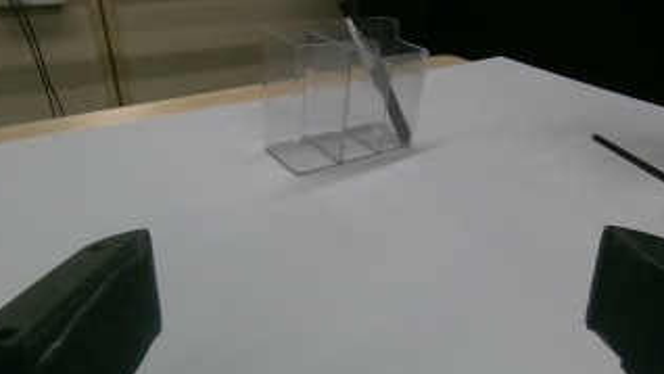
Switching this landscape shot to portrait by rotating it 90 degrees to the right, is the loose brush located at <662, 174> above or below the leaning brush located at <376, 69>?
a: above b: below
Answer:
b
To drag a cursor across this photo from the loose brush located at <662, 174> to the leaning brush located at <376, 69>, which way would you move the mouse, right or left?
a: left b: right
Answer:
a
